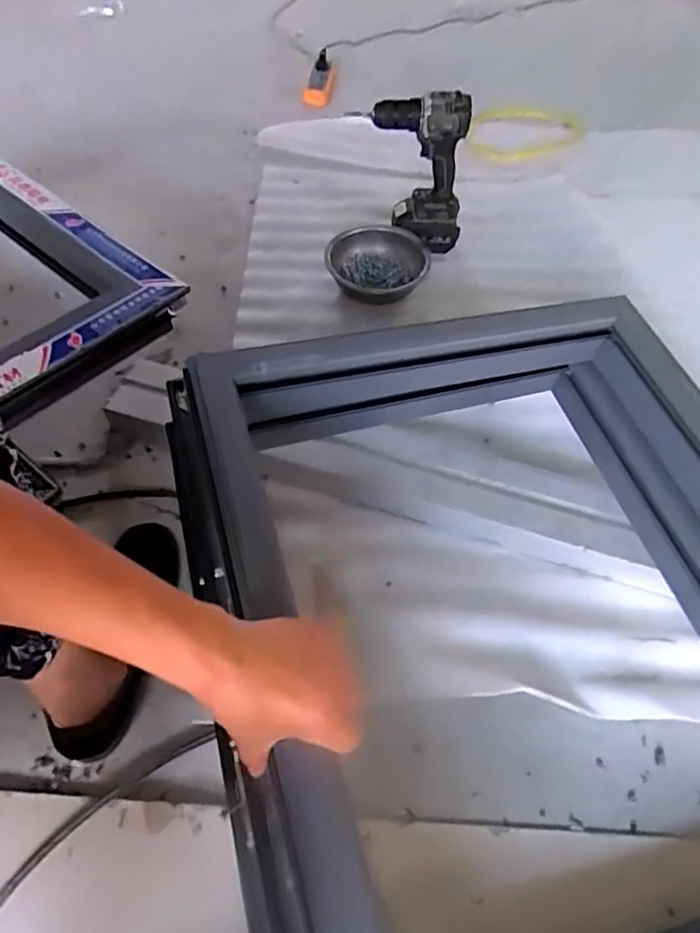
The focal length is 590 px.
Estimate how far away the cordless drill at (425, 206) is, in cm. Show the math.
Opposite edges: (417, 97), (444, 253)
Physical size ≈ 27.0 cm
Apparent size = √((444 − 417)² + (253 − 97)²) = 158 px
Depth = focal length × physical size ÷ apparent size = 590 × 27.0 ÷ 158 = 100.8 cm
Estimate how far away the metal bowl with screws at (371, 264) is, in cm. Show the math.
Opposite edges: (325, 263), (431, 263)
Physical size ≈ 18.7 cm
Apparent size = 431 − 325 = 106 px
Depth = focal length × physical size ÷ apparent size = 590 × 18.7 ÷ 106 = 104.1 cm
